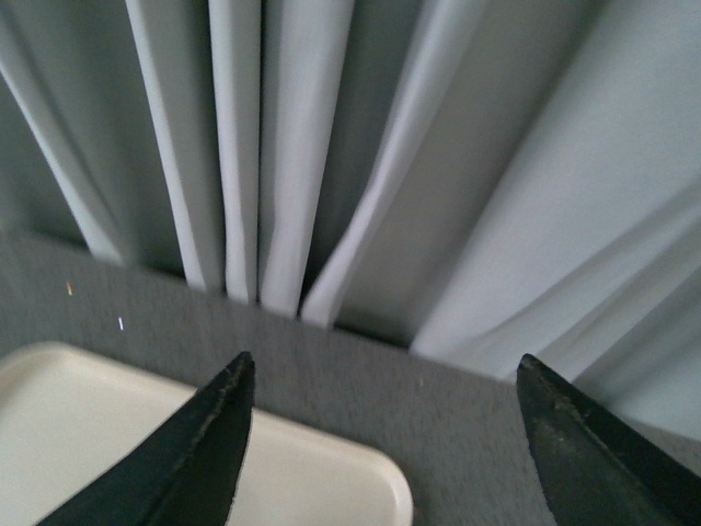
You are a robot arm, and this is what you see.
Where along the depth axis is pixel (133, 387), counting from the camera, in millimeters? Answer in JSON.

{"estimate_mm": 336}

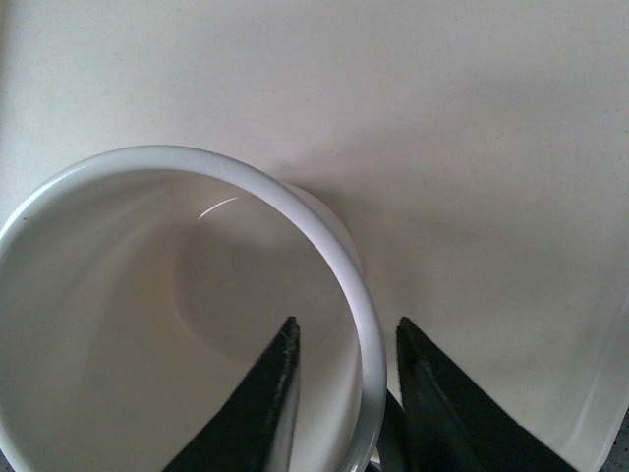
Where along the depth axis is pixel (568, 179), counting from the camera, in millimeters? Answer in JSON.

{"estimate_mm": 154}

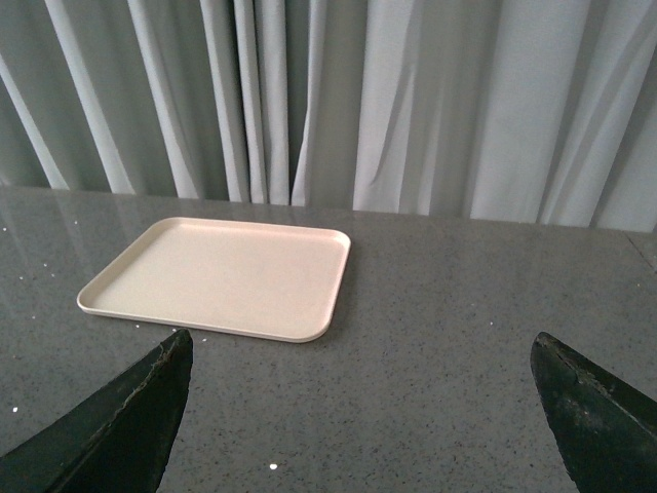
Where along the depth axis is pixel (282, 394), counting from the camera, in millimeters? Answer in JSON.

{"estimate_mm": 379}

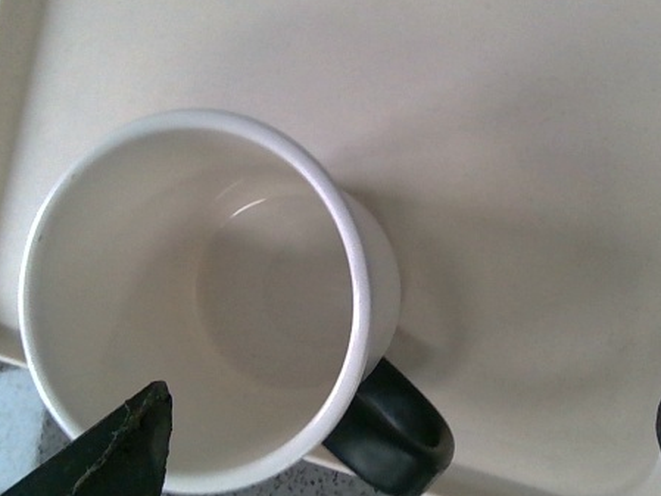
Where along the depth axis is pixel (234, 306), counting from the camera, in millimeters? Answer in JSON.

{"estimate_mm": 234}

